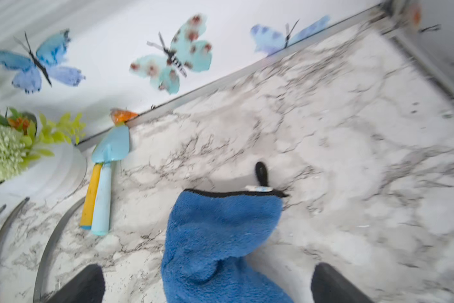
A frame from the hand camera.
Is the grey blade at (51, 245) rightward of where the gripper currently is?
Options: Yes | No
No
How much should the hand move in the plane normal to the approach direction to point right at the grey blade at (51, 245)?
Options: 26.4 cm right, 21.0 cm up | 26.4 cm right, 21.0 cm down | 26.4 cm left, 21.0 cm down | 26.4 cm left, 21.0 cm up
26.4 cm left, 21.0 cm down
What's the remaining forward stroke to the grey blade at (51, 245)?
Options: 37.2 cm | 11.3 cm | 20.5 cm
20.5 cm
